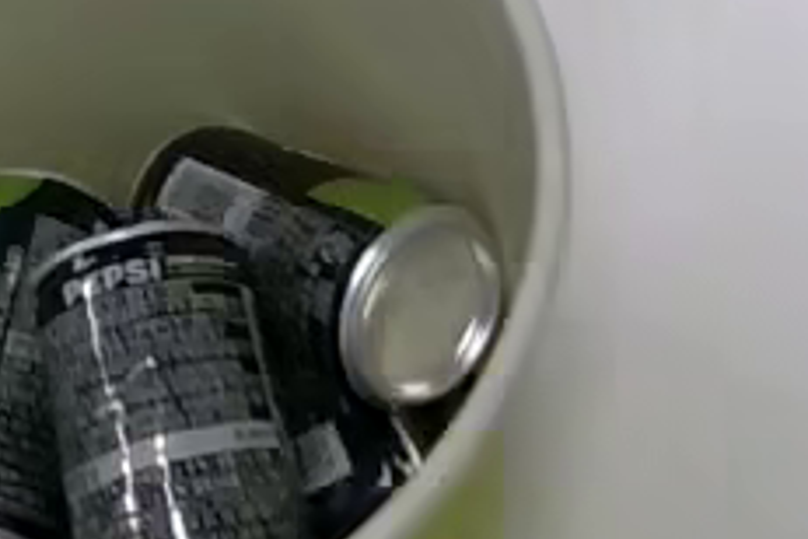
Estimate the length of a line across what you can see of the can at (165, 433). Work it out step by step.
Real size ≈ 4.9 cm
Endpoints: (60, 458), (278, 407)
Apparent size = √((278 − 60)² + (458 − 407)²) = 224 px
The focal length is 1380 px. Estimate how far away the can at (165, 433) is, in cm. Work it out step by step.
Distance from the camera = focal length × real size / apparent size = 1380 × 4.9 / 224 = 30.2 cm
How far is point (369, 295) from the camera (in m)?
0.338
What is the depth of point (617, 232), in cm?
50.6
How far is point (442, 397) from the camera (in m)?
0.340
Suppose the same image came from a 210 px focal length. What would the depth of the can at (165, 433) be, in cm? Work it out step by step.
Distance from the camera = focal length × real size / apparent size = 210 × 4.9 / 224 = 4.6 cm
